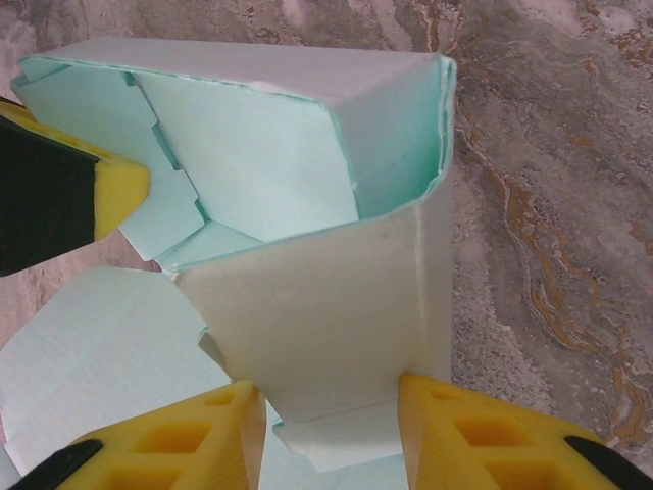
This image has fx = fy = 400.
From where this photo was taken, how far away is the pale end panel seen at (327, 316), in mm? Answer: 82 mm
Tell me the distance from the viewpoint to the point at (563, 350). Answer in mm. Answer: 176 mm
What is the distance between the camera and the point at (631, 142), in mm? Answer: 184 mm
